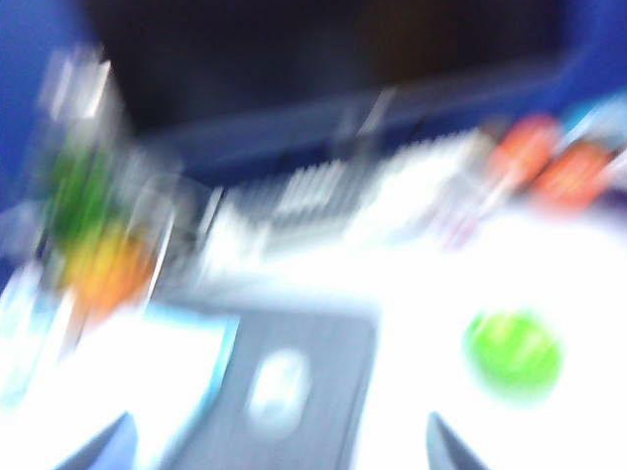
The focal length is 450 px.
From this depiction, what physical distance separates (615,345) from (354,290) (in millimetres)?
268

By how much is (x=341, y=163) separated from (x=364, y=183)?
0.05 m

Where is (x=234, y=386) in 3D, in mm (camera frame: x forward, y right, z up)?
(406, -71, -136)

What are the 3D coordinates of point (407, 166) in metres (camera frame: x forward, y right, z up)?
(0.726, 0.152, 0.112)

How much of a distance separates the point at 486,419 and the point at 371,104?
1.249 feet

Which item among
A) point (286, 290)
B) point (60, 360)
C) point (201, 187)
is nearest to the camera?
point (60, 360)

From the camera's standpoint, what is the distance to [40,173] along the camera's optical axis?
46.6 cm

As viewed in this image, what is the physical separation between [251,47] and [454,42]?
260 mm

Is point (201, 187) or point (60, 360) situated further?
point (201, 187)

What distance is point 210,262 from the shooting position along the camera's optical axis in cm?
58.6

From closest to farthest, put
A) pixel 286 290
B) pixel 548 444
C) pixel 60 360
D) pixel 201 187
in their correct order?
pixel 548 444 → pixel 60 360 → pixel 286 290 → pixel 201 187

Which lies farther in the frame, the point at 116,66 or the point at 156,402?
the point at 116,66

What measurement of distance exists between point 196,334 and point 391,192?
36.3 centimetres

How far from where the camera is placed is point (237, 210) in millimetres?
673

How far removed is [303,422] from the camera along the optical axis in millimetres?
364

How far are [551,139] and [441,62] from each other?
0.21 meters

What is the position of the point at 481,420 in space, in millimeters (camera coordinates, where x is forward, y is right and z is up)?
(369, 138, -153)

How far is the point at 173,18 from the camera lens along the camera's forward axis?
1.506 ft

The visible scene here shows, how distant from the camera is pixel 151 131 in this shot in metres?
0.51

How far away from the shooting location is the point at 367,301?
52.4 cm

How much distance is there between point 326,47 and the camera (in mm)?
521

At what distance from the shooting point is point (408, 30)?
543 mm

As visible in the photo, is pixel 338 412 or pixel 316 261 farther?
pixel 316 261
